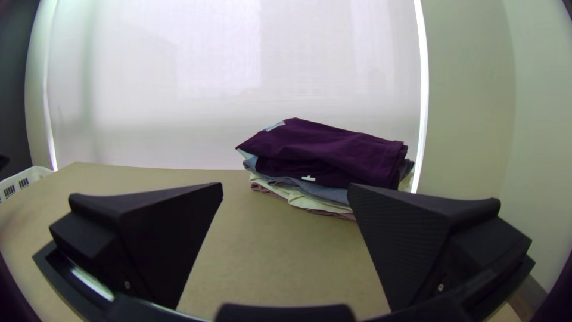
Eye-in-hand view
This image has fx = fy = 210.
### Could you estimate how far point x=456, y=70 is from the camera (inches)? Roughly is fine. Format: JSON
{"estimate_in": 23}

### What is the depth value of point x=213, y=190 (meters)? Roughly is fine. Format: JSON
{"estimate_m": 0.09}

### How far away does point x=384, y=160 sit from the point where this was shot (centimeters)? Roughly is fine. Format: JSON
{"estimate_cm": 28}

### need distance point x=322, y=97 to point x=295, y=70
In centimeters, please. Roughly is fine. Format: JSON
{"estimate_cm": 12}

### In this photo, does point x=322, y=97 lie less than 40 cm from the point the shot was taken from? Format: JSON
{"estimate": false}

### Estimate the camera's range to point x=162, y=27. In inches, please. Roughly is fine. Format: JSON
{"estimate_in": 21}

